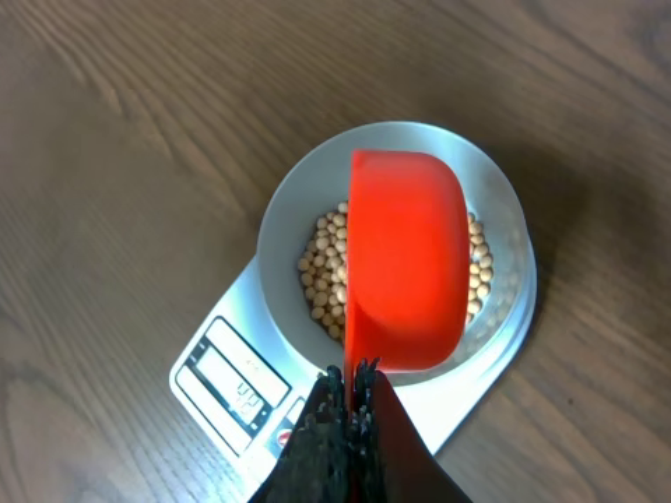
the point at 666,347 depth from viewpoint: 22.9 centimeters
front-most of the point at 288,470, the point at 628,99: the point at 288,470
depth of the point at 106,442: 31.5 centimeters
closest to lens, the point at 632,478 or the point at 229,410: the point at 632,478
